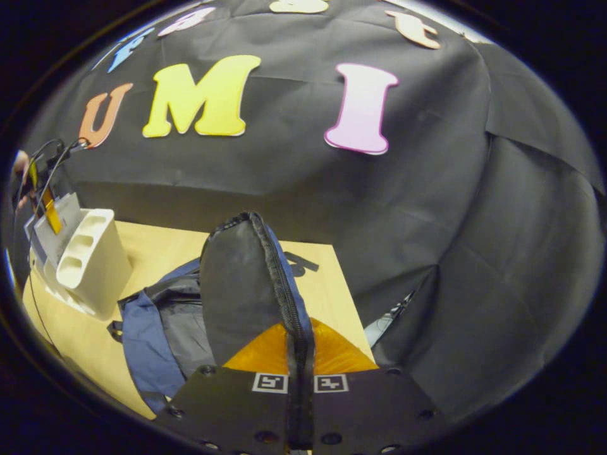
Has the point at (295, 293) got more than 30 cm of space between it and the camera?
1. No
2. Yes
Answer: 1. No
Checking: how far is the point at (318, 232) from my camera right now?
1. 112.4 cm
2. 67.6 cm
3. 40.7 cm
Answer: 2. 67.6 cm
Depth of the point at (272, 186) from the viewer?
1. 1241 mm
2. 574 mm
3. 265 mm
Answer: 2. 574 mm
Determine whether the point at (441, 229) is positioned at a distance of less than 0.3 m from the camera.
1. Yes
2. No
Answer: 2. No
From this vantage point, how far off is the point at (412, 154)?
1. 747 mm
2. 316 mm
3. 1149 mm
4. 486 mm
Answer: 4. 486 mm
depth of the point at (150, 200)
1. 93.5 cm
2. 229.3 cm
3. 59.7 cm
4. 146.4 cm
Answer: 3. 59.7 cm
